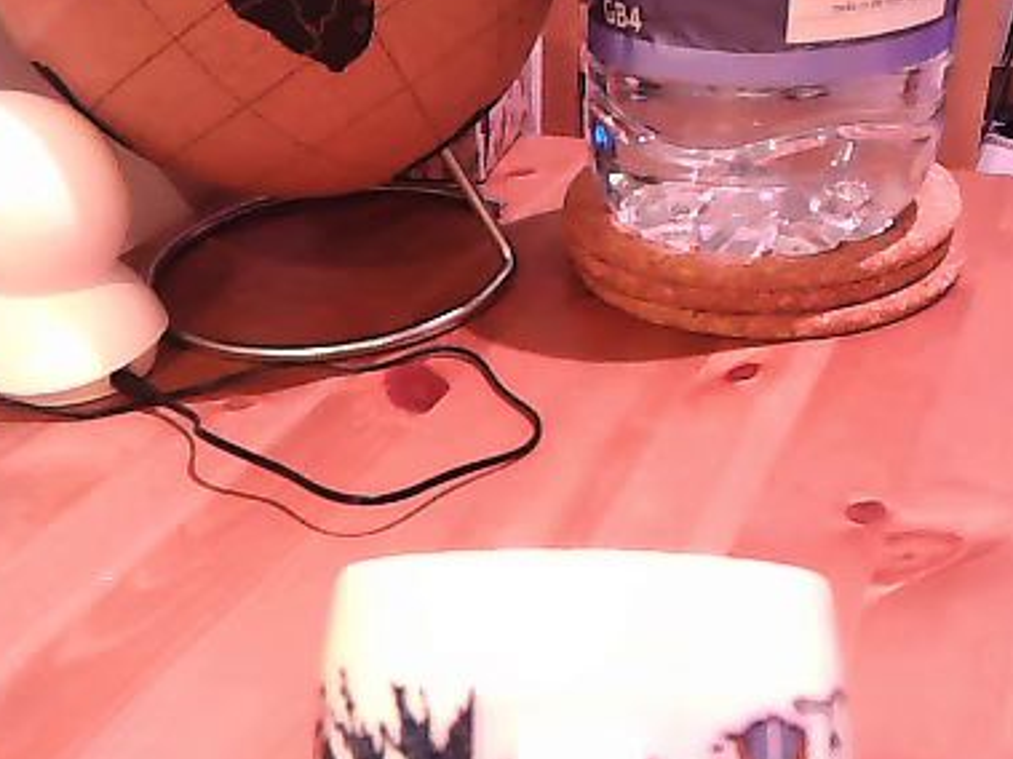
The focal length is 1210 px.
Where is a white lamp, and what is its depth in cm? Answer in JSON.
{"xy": [22, 204], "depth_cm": 46.4}
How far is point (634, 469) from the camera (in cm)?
45.8
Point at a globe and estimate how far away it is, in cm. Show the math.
Location: (290, 41)
Opposite edges: (14, 40), (533, 40)
Size in pixels = 533 - 14 = 519 px
Real size ≈ 20.3 cm
Distance from the camera = focal length · real size / size in pixels = 1210 · 20.3 / 519 = 47.3 cm
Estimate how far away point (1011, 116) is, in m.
1.724
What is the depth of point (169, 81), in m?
0.455
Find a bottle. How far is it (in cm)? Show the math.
Location: (771, 17)
Opposite edges: (586, 72), (947, 72)
Size in pixels = 947 - 586 = 361 px
Real size ≈ 14.7 cm
Distance from the camera = focal length · real size / size in pixels = 1210 · 14.7 / 361 = 49.3 cm
